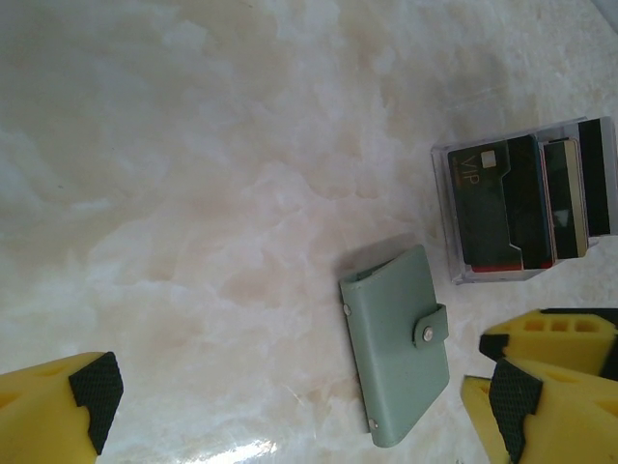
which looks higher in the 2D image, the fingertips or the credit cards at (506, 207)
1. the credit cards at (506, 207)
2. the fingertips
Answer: 1
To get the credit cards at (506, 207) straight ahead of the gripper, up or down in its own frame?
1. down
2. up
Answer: 1
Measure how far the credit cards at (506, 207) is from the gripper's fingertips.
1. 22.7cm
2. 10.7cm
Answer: 1
